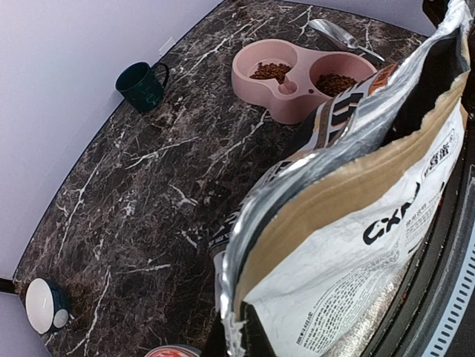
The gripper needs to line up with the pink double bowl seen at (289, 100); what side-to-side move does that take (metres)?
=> To be in line with the pink double bowl seen at (289, 100), the fingertips should slide 0.092 metres to the right.
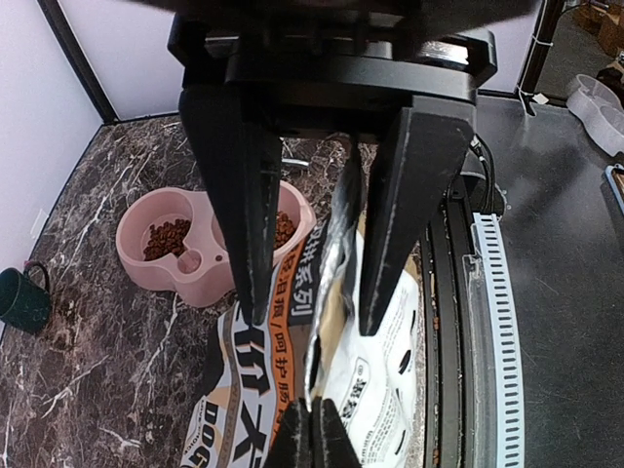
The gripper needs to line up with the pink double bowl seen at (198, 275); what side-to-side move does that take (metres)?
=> To be in line with the pink double bowl seen at (198, 275), the fingertips should slide 0.134 metres to the left.
